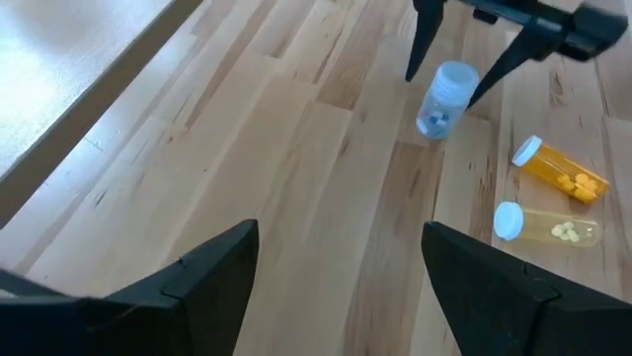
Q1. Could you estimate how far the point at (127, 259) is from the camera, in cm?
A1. 23 cm

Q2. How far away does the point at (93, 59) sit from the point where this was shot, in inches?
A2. 5 in

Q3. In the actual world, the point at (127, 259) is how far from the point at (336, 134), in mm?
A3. 192 mm

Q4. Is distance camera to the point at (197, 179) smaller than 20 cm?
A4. No

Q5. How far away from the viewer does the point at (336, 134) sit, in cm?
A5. 29 cm

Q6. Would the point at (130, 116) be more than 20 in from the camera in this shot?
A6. No

